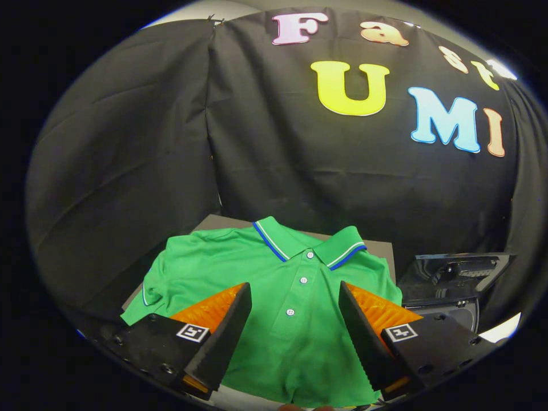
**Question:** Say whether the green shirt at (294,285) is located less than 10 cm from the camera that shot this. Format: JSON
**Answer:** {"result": false}

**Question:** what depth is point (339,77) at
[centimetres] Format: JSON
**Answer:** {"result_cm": 56.7}

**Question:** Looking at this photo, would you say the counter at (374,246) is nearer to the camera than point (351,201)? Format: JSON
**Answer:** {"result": true}

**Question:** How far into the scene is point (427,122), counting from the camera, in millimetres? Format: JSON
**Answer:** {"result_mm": 504}

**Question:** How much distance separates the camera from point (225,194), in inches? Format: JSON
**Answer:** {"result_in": 36.8}

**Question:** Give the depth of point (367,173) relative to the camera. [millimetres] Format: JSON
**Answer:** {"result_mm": 715}

